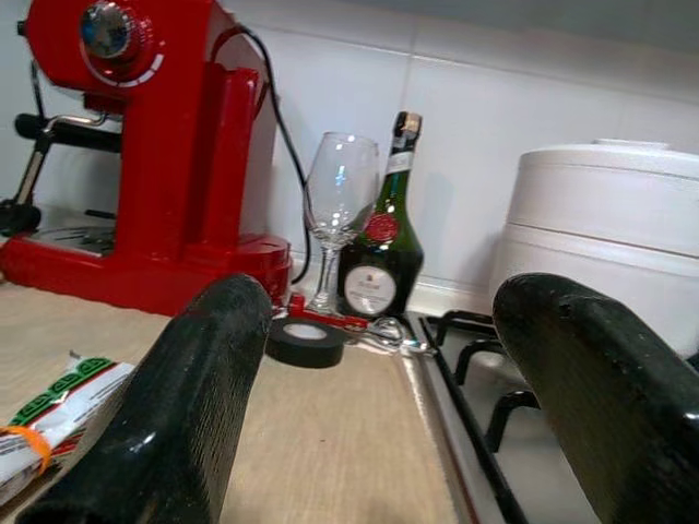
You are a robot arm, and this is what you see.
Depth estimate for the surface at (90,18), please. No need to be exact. The surface at (90,18) has a depth from the camera of 36 centimeters.
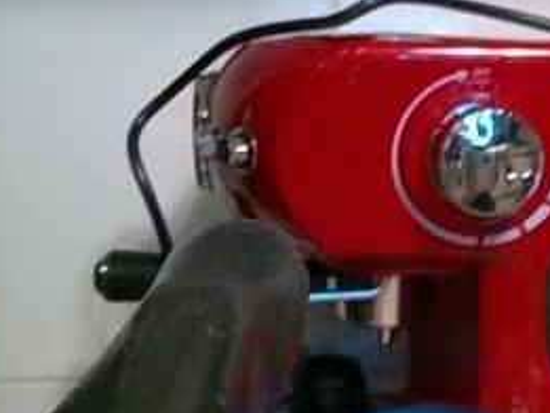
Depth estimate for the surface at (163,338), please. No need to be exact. The surface at (163,338) has a depth from the camera of 7 centimeters.
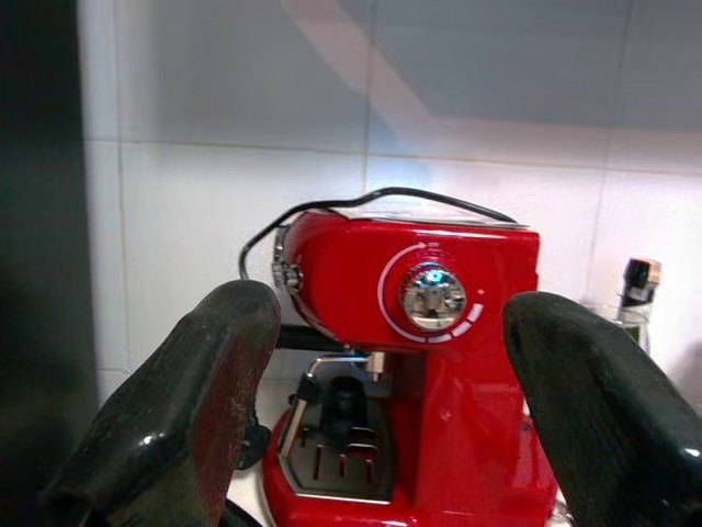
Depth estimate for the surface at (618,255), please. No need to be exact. The surface at (618,255) has a depth from the camera of 55 centimeters.
